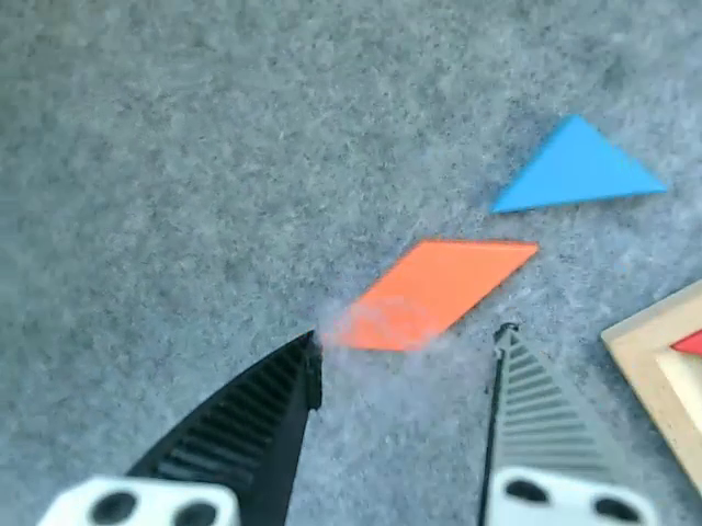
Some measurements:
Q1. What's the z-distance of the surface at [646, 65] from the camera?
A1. approx. 13.7cm

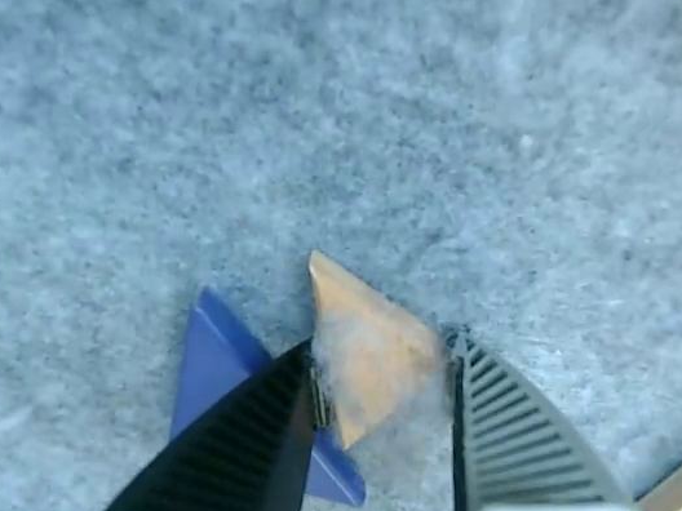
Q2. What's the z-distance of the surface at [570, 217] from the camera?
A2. approx. 10.3cm

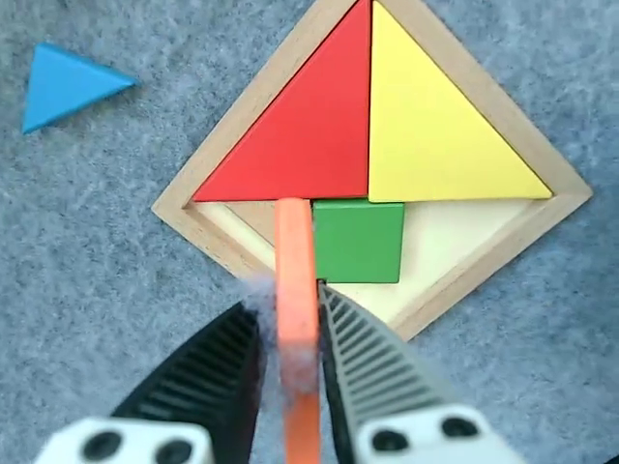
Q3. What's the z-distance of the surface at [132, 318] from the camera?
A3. approx. 20.0cm

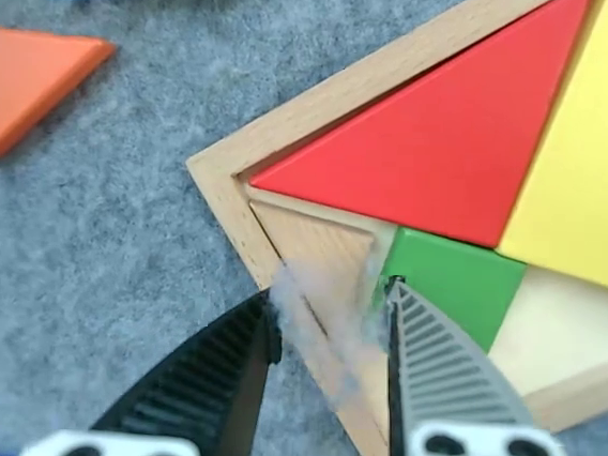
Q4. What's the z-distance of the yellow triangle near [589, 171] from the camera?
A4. approx. 12.0cm

